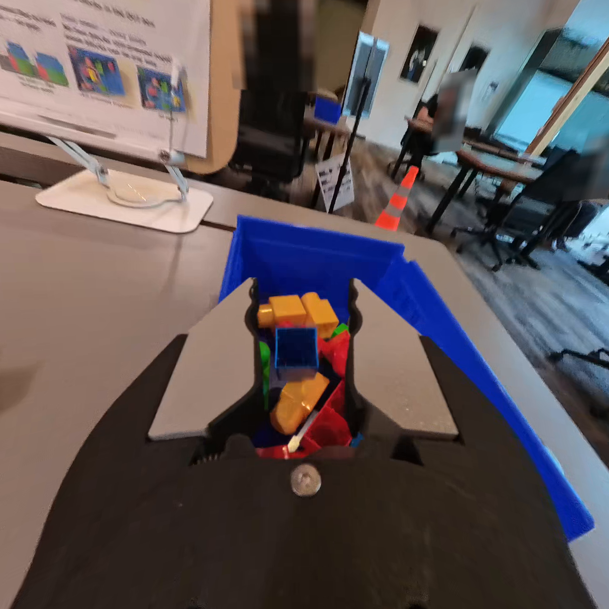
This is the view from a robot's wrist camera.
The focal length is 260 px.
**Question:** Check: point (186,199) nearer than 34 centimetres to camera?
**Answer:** no

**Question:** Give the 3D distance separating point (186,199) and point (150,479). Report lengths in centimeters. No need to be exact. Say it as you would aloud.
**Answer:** fifty-three centimetres

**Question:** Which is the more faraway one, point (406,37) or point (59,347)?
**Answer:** point (406,37)

